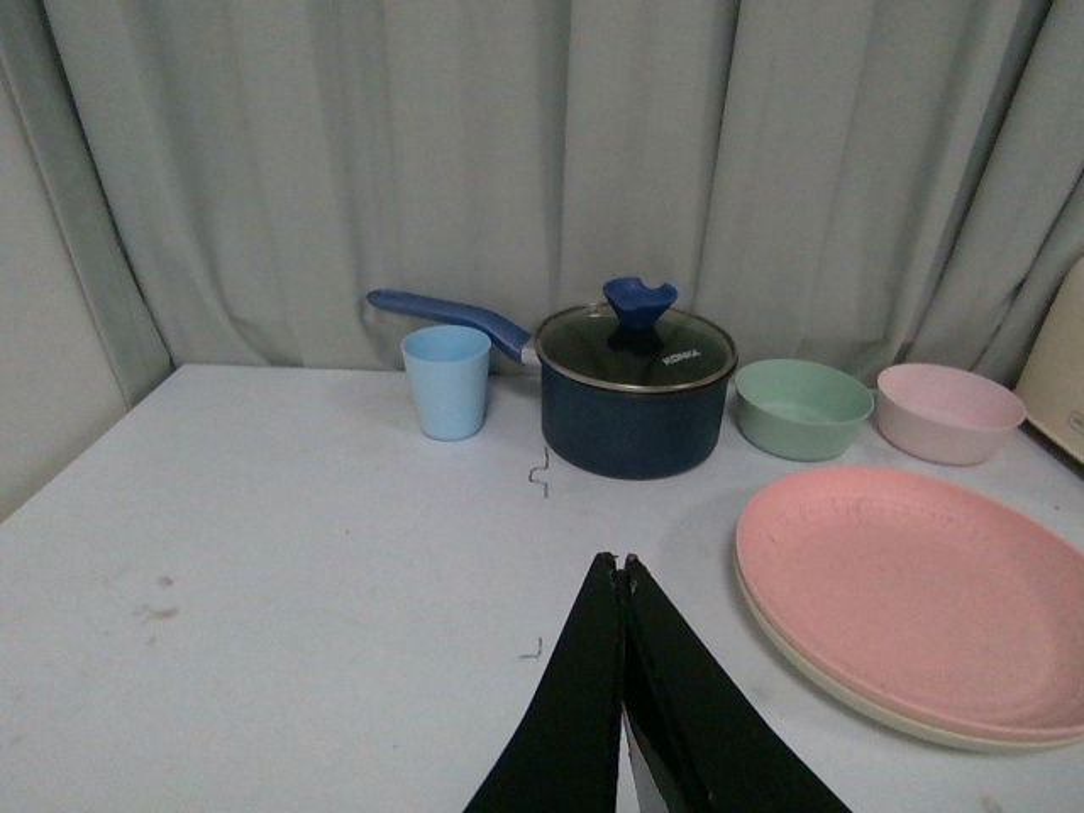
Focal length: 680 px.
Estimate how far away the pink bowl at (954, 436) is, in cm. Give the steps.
Actual size ≈ 11.6 cm
Edge pixels: (877, 401), (1013, 428)
Apparent size = √((1013 − 877)² + (428 − 401)²) = 139 px
Distance = focal length × actual size ÷ apparent size = 680 × 11.6 ÷ 139 = 56.7 cm
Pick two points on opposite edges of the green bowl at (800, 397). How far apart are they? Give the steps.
Actual size ≈ 11.5 cm
Edge pixels: (737, 410), (871, 410)
Apparent size = 871 − 737 = 134 px
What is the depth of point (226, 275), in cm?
64.7
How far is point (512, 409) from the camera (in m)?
0.657
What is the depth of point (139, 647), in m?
0.407
